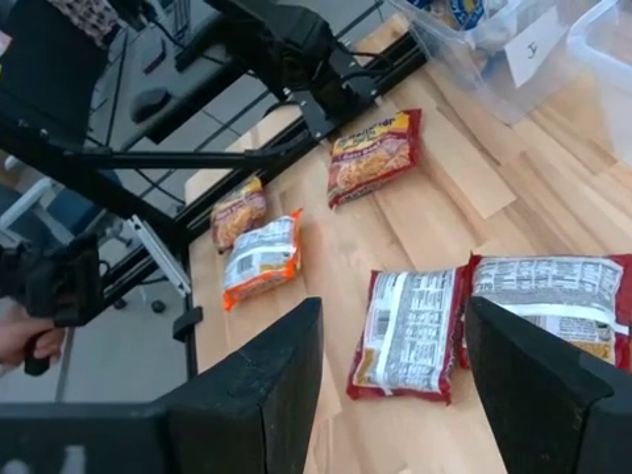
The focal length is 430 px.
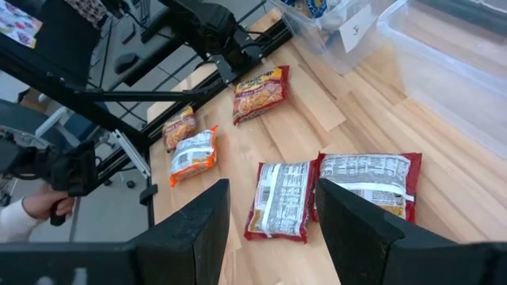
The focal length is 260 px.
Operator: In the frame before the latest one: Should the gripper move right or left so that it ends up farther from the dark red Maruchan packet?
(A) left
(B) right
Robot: A
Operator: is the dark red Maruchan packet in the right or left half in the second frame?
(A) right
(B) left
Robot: A
